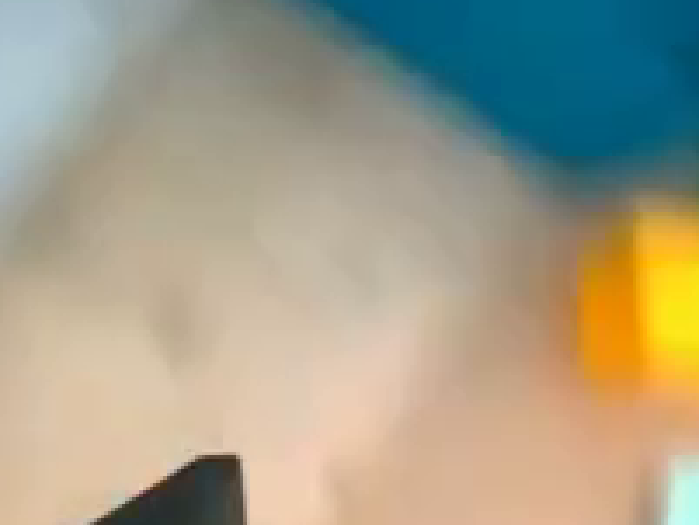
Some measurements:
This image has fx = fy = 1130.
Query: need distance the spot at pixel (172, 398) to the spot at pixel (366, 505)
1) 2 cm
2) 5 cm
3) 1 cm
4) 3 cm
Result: 2)
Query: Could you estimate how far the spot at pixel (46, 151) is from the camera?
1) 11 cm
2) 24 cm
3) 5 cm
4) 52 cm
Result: 2)
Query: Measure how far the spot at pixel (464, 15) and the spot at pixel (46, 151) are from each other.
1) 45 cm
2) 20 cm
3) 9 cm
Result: 3)
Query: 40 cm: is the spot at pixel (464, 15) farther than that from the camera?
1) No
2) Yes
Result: 1)
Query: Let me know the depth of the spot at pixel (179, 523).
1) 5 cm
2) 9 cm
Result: 2)
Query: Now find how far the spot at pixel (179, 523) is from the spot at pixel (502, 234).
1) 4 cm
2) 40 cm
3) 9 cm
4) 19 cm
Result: 4)
